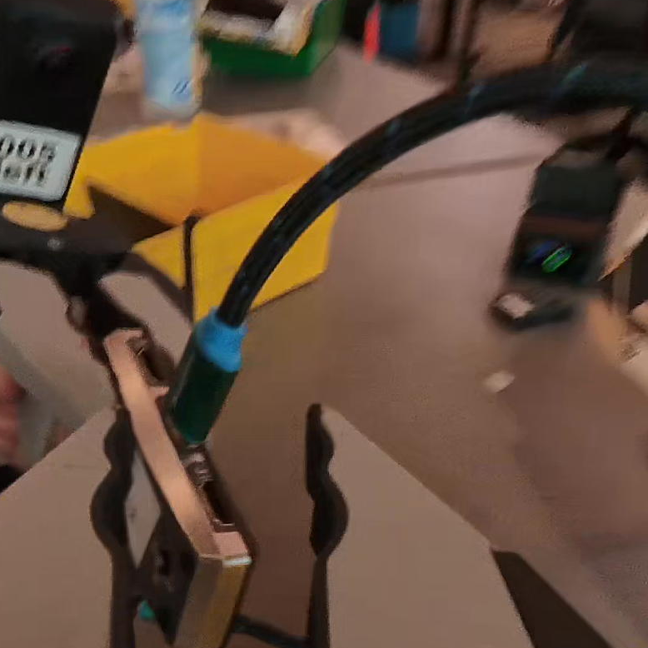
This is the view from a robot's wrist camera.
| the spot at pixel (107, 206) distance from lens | 63 cm. |
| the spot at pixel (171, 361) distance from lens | 21 cm. |
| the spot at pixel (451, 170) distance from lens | 92 cm. |
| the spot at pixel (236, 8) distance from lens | 119 cm. |
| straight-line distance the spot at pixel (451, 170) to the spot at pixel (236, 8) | 50 cm. |
